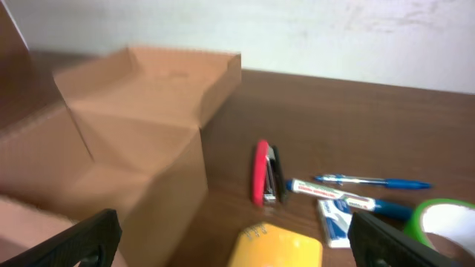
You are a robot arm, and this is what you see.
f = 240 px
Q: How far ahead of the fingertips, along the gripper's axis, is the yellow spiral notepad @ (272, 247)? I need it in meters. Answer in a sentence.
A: The yellow spiral notepad @ (272, 247) lies ahead of the gripper tips, along the gripper axis, by 0.097 m.
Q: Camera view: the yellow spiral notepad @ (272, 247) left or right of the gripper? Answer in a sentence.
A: To center on the yellow spiral notepad @ (272, 247), the arm must translate right.
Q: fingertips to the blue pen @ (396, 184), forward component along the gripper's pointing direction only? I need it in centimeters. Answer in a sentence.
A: The gripper's remaining advance to be level with the blue pen @ (396, 184) is 17.7 cm.
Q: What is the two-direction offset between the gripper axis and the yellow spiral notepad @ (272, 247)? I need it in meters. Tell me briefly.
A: Go 0.036 m right and 0.130 m down.
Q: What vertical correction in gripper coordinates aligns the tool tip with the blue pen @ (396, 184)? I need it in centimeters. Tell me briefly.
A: The gripper should go 11.3 cm down.
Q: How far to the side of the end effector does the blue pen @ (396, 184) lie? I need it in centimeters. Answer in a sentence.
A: Measured sideways from the fingers, the position of the blue pen @ (396, 184) is 20.3 cm right.
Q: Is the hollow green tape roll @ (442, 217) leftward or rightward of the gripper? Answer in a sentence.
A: For alignment with the hollow green tape roll @ (442, 217), the direction of travel is right.
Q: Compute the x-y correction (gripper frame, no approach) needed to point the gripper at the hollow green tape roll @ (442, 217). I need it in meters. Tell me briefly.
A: You'd move 0.207 m right and 0.105 m down.
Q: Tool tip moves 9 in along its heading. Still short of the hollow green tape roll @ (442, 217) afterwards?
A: no
